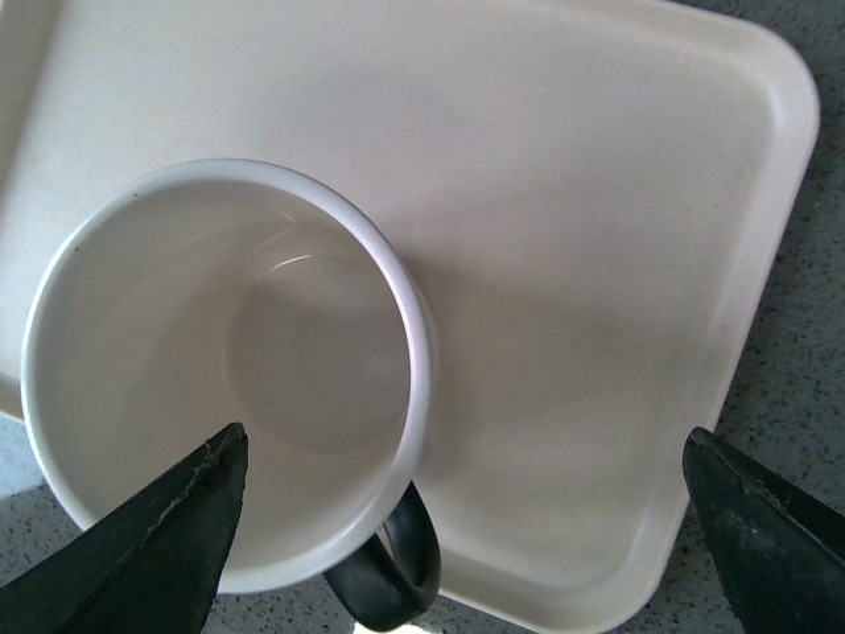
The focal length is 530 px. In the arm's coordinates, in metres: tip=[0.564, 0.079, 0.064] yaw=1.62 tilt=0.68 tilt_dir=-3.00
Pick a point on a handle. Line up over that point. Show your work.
Handle: at (386, 591)
Spot straight below the gripper: (462, 423)
Error right in the image ~ -0.018 m
Error up in the image ~ -0.037 m
Image right, in the arm's axes = (cos(yaw), sin(yaw)) = (cos(1.62), sin(1.62)) = (-0.049, 0.999)
Image up, in the arm's axes = (-sin(yaw), cos(yaw)) = (-0.999, -0.049)
Move = error right * image right + error up * image up = -0.018 * (-0.049, 0.999) + (-0.037) * (-0.999, -0.049) = (0.038, -0.016) m
New position = tip + move = (0.564, 0.079) + (0.038, -0.016) = (0.602, 0.063) m
Length of the move = sqrt(0.038**2 + (-0.016)**2) = 0.041 m
Already lined up (within 0.02 m)? 0.041 >= 0.02, so no
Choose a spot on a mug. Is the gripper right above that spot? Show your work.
Mug: at (134, 342)
Spot straight below the gripper: (462, 423)
Error right in the image ~ -0.090 m
Error up in the image ~ 0.021 m
Image right, in the arm's axes = (cos(yaw), sin(yaw)) = (cos(1.62), sin(1.62)) = (-0.049, 0.999)
Image up, in the arm's axes = (-sin(yaw), cos(yaw)) = (-0.999, -0.049)
Move = error right * image right + error up * image up = -0.090 * (-0.049, 0.999) + 0.021 * (-0.999, -0.049) = (-0.017, -0.091) m
New position = tip + move = (0.564, 0.079) + (-0.017, -0.091) = (0.547, -0.012) m
Length of the move = sqrt((-0.017)**2 + (-0.091)**2) = 0.093 m
Lined up (within 0.02 m)? 0.093 >= 0.02, so no
